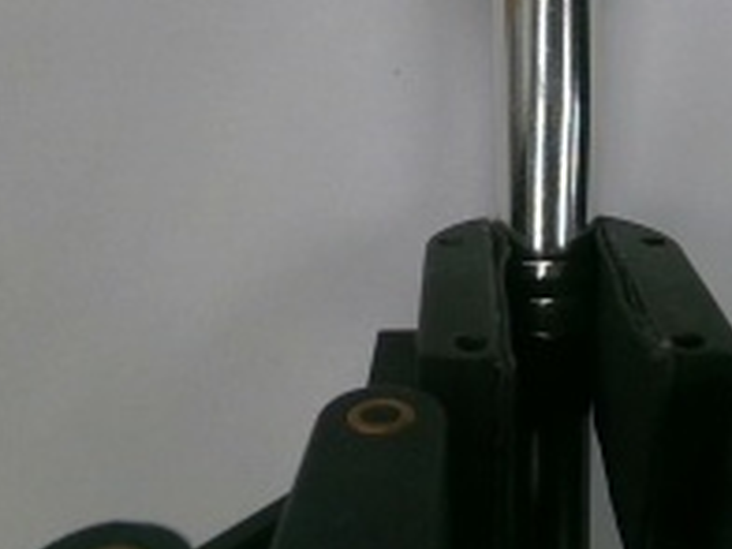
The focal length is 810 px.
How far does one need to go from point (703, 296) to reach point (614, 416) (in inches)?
0.62

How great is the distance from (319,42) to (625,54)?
0.04 metres

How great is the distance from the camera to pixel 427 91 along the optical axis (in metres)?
0.12

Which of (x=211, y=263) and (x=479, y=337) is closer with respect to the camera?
(x=479, y=337)

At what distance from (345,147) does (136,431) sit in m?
0.05

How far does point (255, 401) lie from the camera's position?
4.80 inches

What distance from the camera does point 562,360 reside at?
0.09 meters

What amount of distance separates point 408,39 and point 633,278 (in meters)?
0.06

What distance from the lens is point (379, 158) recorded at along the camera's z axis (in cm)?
11.8

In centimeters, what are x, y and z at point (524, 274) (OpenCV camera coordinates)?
(1.8, 0.0, 9.0)

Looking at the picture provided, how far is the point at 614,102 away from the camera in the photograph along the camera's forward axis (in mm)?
113

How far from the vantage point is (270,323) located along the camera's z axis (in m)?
0.12

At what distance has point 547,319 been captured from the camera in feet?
0.29

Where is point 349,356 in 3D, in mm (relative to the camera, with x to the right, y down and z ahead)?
(-2, 12, 120)

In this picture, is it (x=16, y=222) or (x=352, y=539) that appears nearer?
(x=352, y=539)

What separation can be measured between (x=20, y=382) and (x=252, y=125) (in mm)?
51

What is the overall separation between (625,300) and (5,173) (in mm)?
94

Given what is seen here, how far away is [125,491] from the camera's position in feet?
0.41

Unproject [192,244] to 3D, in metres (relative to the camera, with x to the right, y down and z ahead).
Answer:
(-0.025, -0.005, 0.123)

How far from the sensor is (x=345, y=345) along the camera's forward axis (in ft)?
0.39

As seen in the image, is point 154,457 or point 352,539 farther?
point 154,457
